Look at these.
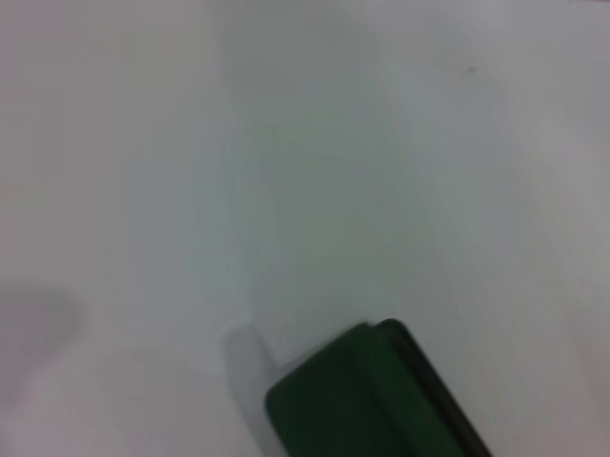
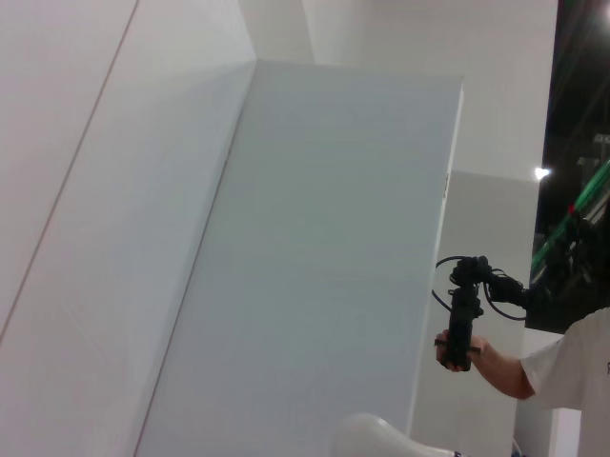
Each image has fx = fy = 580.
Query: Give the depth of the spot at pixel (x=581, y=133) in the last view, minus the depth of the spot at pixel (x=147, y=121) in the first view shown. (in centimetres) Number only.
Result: 452.0
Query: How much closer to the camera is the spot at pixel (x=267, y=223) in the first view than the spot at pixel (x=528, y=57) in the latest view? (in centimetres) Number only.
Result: 195.0
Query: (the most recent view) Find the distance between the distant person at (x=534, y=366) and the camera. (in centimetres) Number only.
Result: 128.1
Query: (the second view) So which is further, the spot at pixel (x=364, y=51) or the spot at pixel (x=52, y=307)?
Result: spot at pixel (x=364, y=51)
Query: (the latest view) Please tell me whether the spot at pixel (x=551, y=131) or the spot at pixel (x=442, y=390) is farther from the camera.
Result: spot at pixel (x=551, y=131)
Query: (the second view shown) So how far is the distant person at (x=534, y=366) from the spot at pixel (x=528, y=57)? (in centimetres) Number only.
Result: 142.6
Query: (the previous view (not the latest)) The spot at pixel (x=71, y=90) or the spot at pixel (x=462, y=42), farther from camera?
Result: spot at pixel (x=462, y=42)
